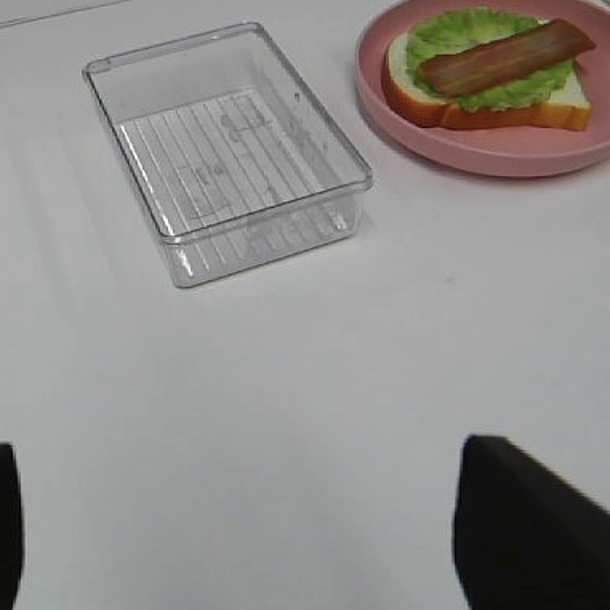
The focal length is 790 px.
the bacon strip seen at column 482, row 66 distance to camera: 55.6 cm
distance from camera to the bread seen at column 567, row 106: 53.9 cm
